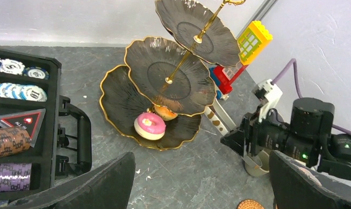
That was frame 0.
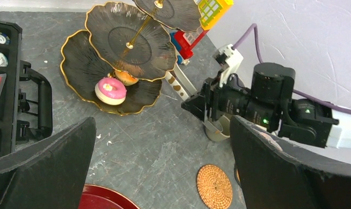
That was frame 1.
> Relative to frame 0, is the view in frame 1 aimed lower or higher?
Lower
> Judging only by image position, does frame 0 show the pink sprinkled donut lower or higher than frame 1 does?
Lower
